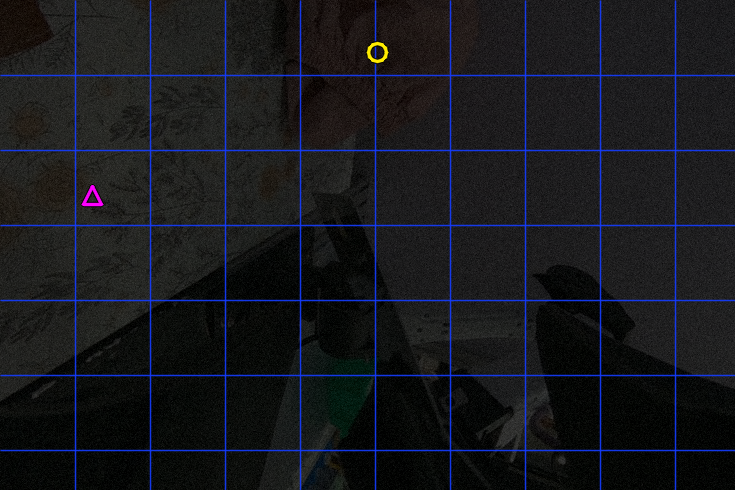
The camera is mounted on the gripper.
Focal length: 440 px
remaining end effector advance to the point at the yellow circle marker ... 37.4 centimetres
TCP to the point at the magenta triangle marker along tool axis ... 11.8 centimetres
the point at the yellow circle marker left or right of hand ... left
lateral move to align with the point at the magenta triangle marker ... 20.4 centimetres left
